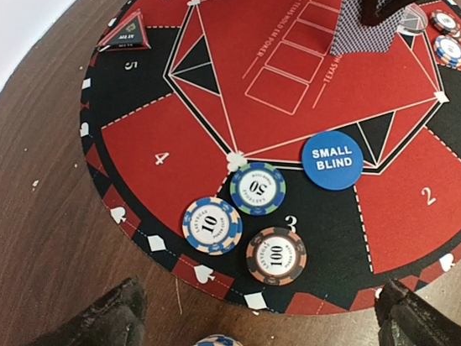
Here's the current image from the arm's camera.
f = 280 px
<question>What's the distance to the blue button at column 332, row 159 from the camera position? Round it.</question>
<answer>8 in</answer>
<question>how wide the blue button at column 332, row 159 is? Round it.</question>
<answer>2 in</answer>
